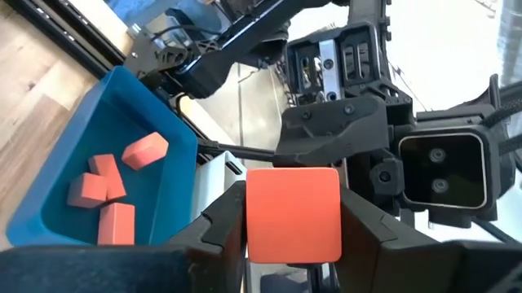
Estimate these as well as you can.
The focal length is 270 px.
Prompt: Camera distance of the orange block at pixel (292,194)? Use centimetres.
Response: Its depth is about 8.5cm.

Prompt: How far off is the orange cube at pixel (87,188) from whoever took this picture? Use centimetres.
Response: I'd estimate 30.4cm.

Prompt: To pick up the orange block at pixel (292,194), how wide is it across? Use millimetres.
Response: 29mm, roughly.

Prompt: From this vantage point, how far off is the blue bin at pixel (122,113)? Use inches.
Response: Somewhere near 17.0in.

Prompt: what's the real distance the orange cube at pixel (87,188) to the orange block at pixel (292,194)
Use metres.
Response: 0.307m

